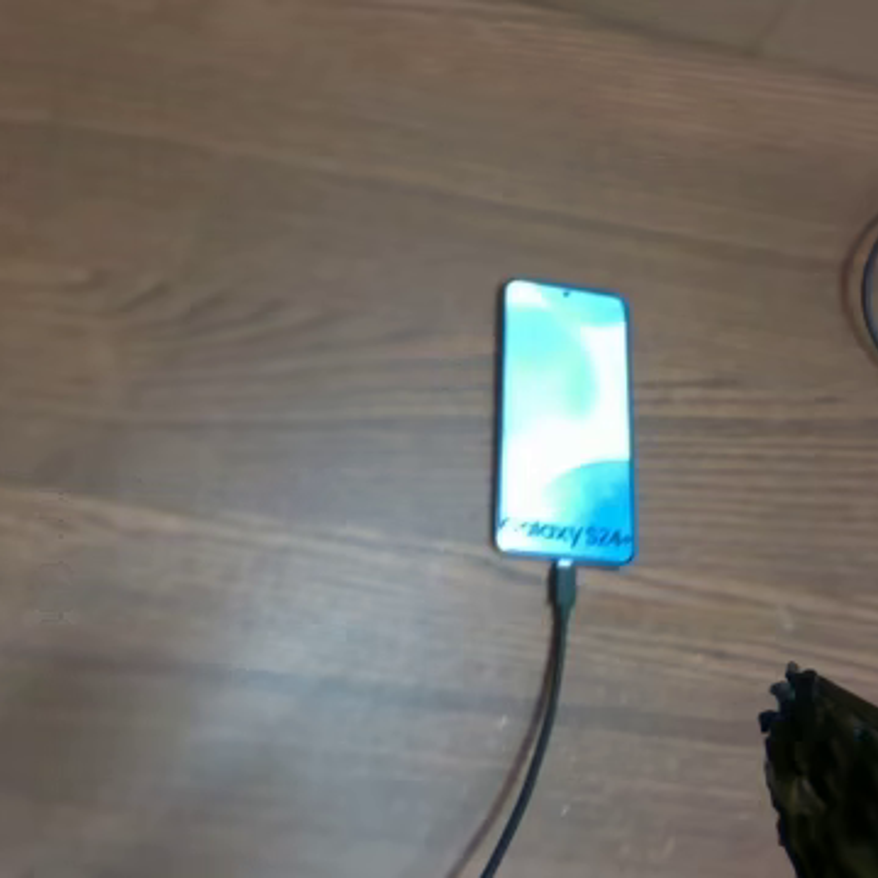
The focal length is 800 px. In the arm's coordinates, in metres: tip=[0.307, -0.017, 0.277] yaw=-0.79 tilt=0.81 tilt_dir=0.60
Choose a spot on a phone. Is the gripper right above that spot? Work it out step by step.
Phone: pixel (567, 391)
Where the gripper would land: (226, 719)
Offset right in the picture ≈ 0.175 m
Offset up in the picture ≈ 0.171 m
Picture right, in the arm's axes = (cos(yaw), sin(yaw)) = (cos(-0.79), sin(-0.79)) = (0.704, -0.710)
Picture up, in the arm's axes = (-sin(yaw), cos(yaw)) = (0.710, 0.704)
Move = offset right · picture right + offset up · picture up = 0.175 · (0.704, -0.710) + 0.171 · (0.710, 0.704) = (0.245, -0.004) m
New position = tip + move = (0.307, -0.017) + (0.245, -0.004) = (0.552, -0.021) m
Length of the move = √(0.245² + (-0.004)²) = 0.245 m
Lined up (within 0.02 m)? 0.245 ≥ 0.02, so no
